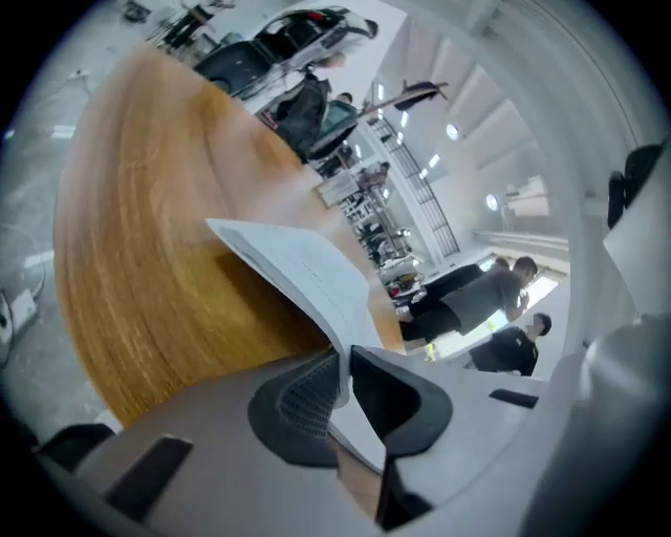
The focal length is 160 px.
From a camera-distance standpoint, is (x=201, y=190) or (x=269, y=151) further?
(x=269, y=151)

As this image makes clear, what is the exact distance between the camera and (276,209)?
0.23 m

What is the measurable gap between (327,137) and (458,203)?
6.11 m

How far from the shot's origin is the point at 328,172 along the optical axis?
131.98 inches

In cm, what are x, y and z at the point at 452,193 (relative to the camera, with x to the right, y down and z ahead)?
(389.9, -261.6, 459.9)

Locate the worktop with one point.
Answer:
[157, 230]

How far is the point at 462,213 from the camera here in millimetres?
4742

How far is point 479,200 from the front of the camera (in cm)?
426.4

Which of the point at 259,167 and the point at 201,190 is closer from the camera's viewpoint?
the point at 201,190

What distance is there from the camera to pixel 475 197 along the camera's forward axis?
14.067ft

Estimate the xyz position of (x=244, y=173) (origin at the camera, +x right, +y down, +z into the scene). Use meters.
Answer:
(-0.132, -0.131, 0.181)

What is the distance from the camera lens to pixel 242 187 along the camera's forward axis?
0.545 ft

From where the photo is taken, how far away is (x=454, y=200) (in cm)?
467.6

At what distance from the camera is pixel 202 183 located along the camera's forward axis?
0.11m

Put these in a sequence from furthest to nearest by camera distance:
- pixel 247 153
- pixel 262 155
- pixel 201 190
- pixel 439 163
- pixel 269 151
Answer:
pixel 439 163, pixel 269 151, pixel 262 155, pixel 247 153, pixel 201 190

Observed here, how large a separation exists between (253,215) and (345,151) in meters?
4.01

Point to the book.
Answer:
(304, 267)

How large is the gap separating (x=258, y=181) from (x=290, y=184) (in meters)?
0.14

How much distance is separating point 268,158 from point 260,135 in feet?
0.32
